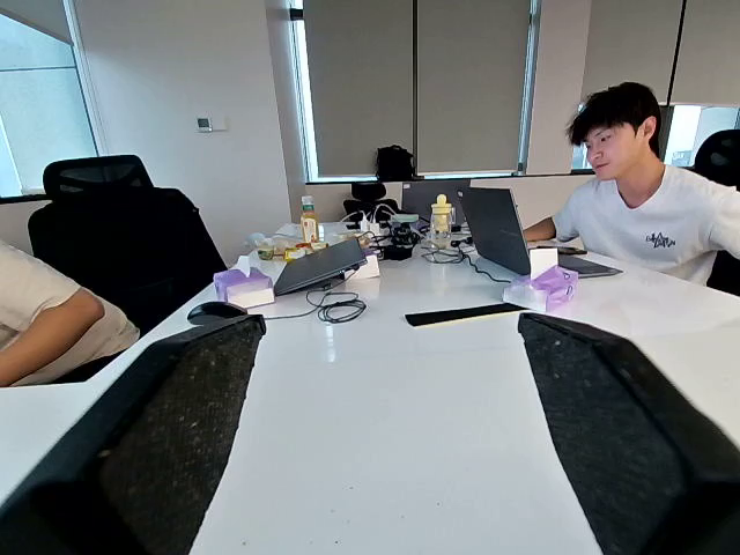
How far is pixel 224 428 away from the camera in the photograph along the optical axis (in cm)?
7.7

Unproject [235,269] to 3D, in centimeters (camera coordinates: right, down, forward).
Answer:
(-32.1, -6.5, 77.4)

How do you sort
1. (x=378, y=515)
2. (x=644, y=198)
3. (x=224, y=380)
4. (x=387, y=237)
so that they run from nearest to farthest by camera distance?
(x=224, y=380)
(x=378, y=515)
(x=644, y=198)
(x=387, y=237)

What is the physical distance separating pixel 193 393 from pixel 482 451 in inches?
13.16

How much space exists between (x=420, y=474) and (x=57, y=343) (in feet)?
2.598

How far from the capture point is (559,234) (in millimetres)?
1175

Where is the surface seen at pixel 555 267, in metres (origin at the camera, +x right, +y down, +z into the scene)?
(0.336, -0.061, 0.674)

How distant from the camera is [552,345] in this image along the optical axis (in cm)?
8.2

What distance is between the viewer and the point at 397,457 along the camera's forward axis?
34.0 cm

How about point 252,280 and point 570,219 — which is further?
point 570,219

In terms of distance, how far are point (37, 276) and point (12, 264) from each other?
4.8cm

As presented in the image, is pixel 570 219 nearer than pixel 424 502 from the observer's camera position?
No

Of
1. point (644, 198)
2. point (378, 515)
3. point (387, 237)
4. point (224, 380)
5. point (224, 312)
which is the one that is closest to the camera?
point (224, 380)

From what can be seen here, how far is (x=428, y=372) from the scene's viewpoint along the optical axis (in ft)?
1.577

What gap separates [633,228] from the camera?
952mm

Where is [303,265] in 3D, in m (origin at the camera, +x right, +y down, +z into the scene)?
(-0.204, -0.091, 0.925)

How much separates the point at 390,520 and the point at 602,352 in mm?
270

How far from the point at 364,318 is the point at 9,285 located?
0.707 meters

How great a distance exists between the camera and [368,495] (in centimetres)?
30.0

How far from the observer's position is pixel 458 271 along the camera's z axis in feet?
3.098

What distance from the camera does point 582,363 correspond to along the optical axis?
0.232 feet

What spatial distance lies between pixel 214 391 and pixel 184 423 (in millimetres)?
10
